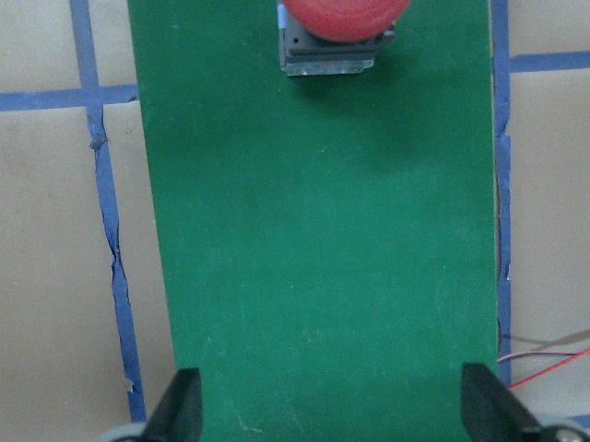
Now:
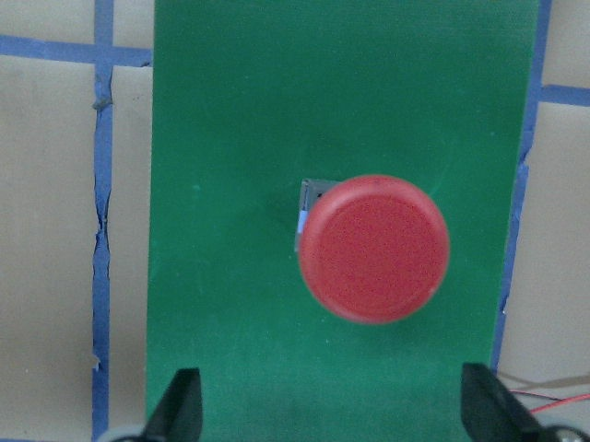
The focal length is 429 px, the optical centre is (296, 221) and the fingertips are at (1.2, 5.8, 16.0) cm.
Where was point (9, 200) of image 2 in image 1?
[25, 245]
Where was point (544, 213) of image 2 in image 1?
[532, 178]
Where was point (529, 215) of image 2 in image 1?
[518, 184]
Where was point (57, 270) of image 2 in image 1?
[80, 304]
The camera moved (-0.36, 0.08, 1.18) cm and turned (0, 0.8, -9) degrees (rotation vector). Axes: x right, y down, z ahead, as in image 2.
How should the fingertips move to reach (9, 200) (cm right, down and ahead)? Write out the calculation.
In image 1: (25, 245)
Lens distortion: small
Without the rotation = (25, 245) rotated by (0, -0.8, 9) degrees = (16, 202)
Parallax in x = 16 − 9 = 7 px, too small to triangulate
Depth ≈ 24.3 cm
Right of the camera = (x − centre x) × depth ÷ focal length = (9 − 296) × 24.3 ÷ 429 = -16.3 cm
Down from the camera = (y − centre y) × depth ÷ focal length = (200 − 221) × 24.3 ÷ 429 = -1.2 cm
From the fingertips = (right, down, depth) − fingertips = (-16.3, -1.2, 24.3) − (1.2, 5.8, 16.0) = (-17.5, -7.0, 8.3) cm
Between the fingers? no
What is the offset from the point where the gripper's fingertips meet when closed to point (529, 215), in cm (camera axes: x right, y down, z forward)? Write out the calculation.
In image 1: (518, 184)
Lens distortion: small, but there's too little parallax to triangulate reliably
Depth ≈ 25.2 cm
Right of the camera = (x − centre x) × depth ÷ focal length = (529 − 296) × 25.2 ÷ 429 = 13.7 cm
Down from the camera = (y − centre y) × depth ÷ focal length = (215 − 221) × 25.2 ÷ 429 = -0.4 cm
From the fingertips = (right, down, depth) − fingertips = (13.7, -0.4, 25.2) − (1.2, 5.8, 16.0) = (12.5, -6.2, 9.2) cm
Between the fingers? no
